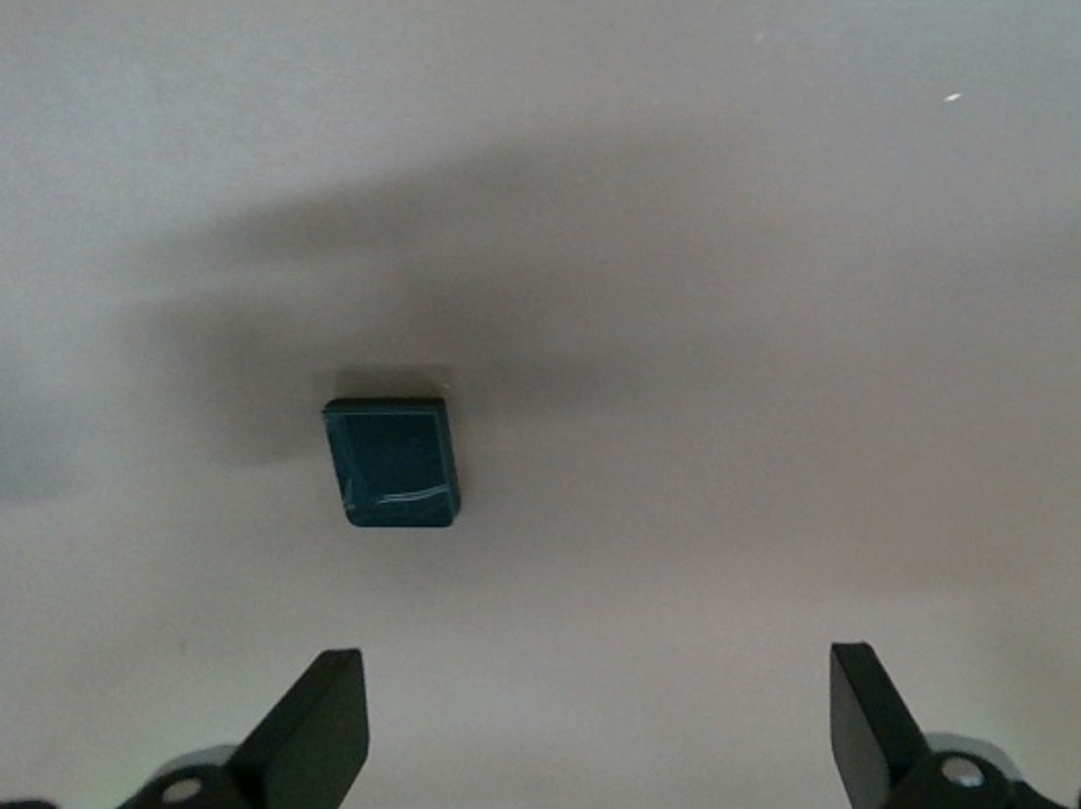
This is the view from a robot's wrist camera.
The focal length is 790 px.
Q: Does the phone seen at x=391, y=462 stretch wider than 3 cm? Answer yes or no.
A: Yes.
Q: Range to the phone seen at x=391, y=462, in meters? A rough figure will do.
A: 0.47
